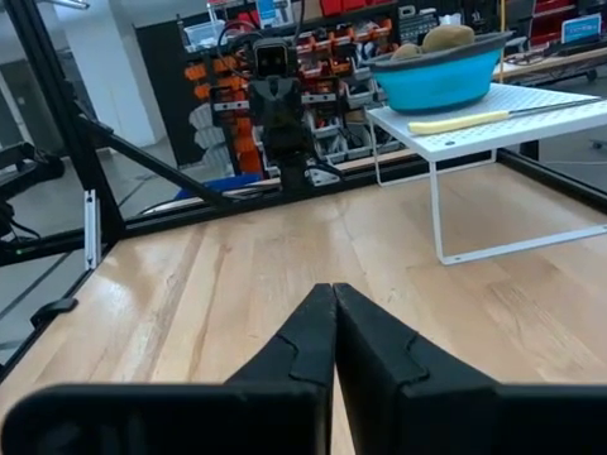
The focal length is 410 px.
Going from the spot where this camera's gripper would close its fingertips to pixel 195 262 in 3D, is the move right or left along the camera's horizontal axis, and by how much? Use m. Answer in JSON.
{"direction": "left", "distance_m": 0.172}

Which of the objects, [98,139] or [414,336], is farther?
[98,139]

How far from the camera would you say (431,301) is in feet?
1.37

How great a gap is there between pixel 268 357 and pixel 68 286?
0.68 m

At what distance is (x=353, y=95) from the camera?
7.540 feet

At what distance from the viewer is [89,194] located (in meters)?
0.72

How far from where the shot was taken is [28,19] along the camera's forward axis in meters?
0.62

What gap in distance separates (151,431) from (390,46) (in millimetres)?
2517

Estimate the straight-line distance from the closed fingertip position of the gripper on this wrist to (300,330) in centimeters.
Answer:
3.4

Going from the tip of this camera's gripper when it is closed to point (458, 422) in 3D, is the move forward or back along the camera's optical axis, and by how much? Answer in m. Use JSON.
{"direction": "back", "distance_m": 0.068}

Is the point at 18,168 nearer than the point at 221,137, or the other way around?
the point at 18,168

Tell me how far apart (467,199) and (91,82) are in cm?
511.8

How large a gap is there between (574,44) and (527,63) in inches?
13.80

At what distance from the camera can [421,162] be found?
769 millimetres

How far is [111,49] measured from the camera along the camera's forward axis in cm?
450.9

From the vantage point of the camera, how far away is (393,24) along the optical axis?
2.24 m

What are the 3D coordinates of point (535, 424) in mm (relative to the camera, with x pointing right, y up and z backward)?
(20, -17, -35)

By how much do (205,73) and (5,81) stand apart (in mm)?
3218

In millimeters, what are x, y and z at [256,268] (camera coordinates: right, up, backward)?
(-65, -56, -557)

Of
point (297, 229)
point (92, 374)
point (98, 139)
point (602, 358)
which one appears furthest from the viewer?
point (98, 139)

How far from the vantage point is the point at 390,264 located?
499mm

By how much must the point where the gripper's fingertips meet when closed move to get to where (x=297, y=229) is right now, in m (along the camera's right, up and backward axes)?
(-0.016, 0.016, -0.540)

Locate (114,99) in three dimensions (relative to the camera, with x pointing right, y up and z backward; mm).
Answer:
(-2219, 1506, -4699)

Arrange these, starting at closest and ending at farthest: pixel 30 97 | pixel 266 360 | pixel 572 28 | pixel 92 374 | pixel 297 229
1. pixel 266 360
2. pixel 92 374
3. pixel 297 229
4. pixel 572 28
5. pixel 30 97

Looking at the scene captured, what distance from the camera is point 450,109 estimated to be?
0.56 meters

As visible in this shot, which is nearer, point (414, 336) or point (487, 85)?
point (414, 336)

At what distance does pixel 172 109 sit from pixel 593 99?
372.4cm
